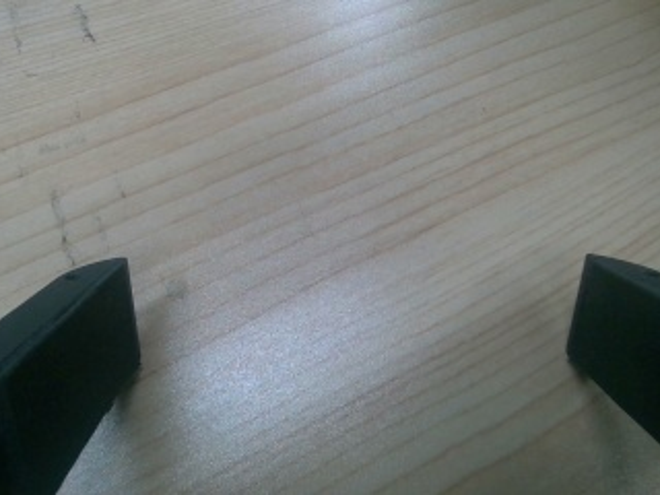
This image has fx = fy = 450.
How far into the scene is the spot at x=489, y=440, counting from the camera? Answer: The spot at x=489, y=440 sits about 9.2 centimetres away.
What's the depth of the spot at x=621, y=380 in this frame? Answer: 7.8 centimetres from the camera.
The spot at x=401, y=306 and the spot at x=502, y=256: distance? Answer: Estimated: 2.9 centimetres.
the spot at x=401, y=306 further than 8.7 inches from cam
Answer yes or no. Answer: No.
